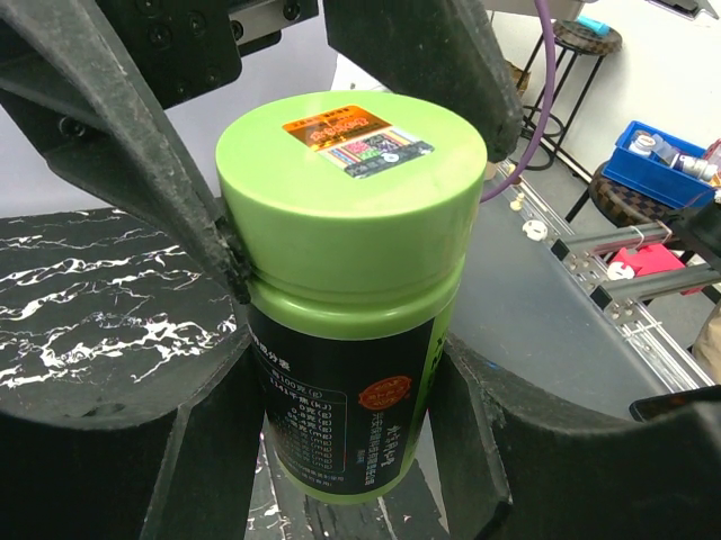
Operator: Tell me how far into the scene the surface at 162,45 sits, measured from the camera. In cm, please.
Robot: around 12.0 cm
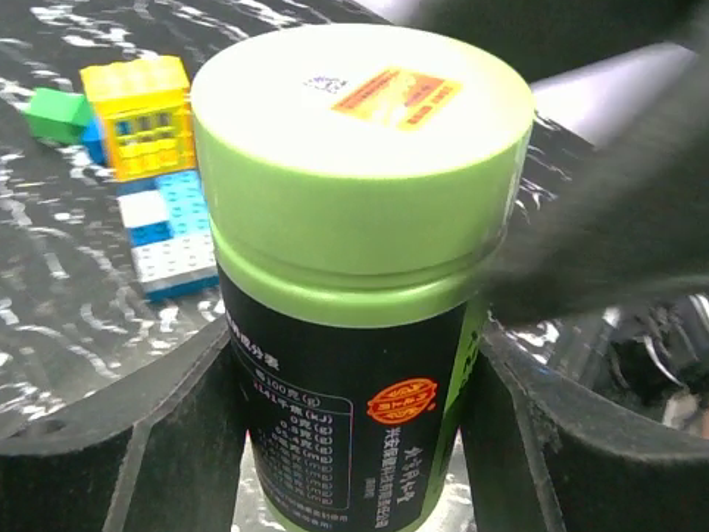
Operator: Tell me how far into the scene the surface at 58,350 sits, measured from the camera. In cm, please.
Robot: around 44.3 cm
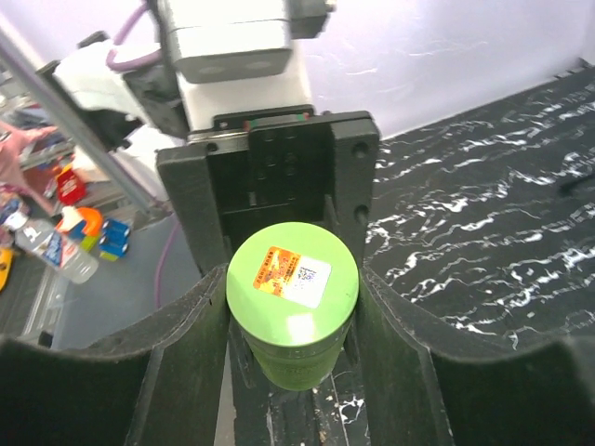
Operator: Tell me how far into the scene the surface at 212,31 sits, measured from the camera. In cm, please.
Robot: around 12.1 cm
